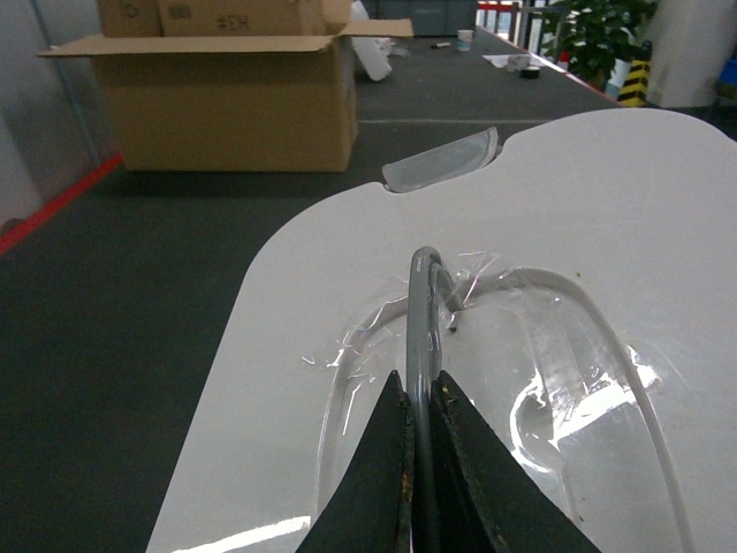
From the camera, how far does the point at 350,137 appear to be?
1038mm

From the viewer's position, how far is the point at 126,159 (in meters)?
0.971

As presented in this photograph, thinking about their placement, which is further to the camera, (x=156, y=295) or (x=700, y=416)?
(x=156, y=295)

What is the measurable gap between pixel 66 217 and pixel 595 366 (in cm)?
93.4

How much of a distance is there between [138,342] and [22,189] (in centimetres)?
51.8

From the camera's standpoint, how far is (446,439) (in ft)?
0.255

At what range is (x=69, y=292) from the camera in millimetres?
633

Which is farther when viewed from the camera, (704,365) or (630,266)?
(630,266)

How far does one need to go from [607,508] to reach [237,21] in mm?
942

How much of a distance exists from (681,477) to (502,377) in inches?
1.95

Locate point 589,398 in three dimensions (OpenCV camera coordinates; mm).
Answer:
(59, 31, 130)

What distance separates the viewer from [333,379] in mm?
157

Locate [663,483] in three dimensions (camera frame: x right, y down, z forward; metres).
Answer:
(0.070, 0.048, 0.114)

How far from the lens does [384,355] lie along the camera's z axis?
15.9 cm

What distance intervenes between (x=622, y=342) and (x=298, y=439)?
4.10 inches

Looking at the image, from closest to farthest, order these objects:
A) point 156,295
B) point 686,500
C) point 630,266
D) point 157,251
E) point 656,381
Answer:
point 686,500 → point 656,381 → point 630,266 → point 156,295 → point 157,251

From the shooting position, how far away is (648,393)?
13.0 centimetres

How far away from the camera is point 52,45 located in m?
0.913

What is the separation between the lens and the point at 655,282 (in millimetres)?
155

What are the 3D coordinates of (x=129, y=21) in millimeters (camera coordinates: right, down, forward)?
(-461, -494, 856)

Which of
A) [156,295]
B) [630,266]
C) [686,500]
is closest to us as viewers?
[686,500]

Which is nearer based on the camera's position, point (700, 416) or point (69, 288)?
point (700, 416)
